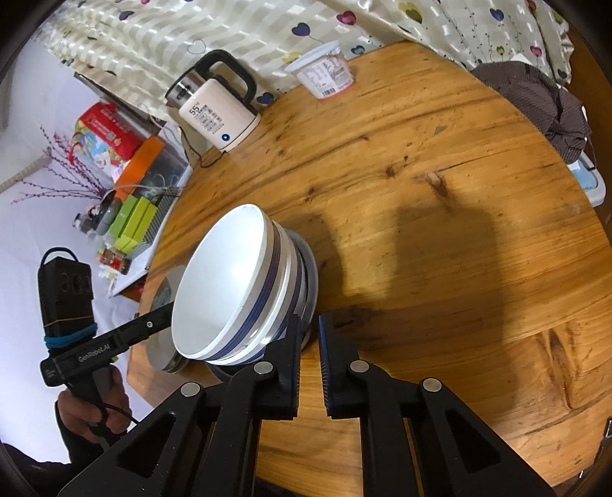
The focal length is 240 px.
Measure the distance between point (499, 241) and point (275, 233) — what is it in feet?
0.479

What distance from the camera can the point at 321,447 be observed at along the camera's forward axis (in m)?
0.123

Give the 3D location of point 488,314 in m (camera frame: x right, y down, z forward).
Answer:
(0.108, 0.033, 0.106)

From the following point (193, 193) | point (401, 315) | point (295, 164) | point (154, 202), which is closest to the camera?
point (401, 315)

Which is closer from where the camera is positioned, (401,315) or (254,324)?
(254,324)

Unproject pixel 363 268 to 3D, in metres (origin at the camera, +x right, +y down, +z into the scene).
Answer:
(0.044, 0.007, 0.173)

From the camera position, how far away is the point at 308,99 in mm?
413

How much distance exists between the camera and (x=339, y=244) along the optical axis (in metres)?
0.197

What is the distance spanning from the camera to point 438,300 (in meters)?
0.130

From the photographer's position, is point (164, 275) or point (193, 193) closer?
point (164, 275)

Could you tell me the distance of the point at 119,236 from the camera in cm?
60.0

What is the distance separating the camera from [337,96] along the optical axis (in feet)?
1.126

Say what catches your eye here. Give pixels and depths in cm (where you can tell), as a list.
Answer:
- electric kettle (217, 111): 44.2 cm
- white bowl (229, 283): 18.1 cm
- lidded white tub (325, 72): 30.5 cm
- heart-patterned curtain (229, 27)

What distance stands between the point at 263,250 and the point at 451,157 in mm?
178

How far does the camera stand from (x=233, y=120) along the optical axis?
47.2 cm

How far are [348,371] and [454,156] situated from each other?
19.5 cm

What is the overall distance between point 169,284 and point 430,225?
33.9cm

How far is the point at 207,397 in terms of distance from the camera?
0.063 meters
